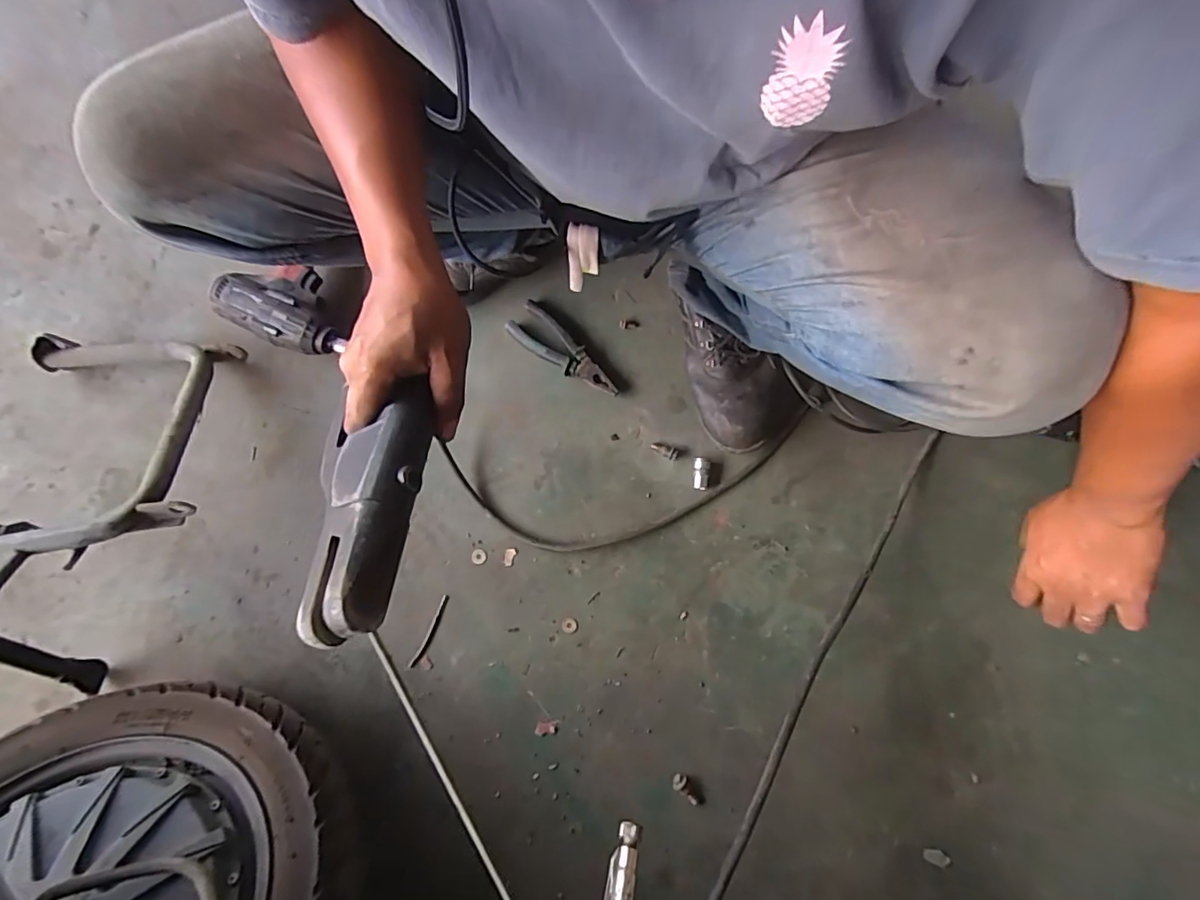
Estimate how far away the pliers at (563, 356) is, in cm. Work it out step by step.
Opposite edges: (527, 312), (619, 390)
Actual span across the view ≈ 16.2 cm
Span in pixels = √((619 - 527)² + (390 - 312)²) = 121 px
Focal length ≈ 530 px
Distance = focal length · actual span / span in pixels = 530 · 16.2 / 121 = 71.0 cm
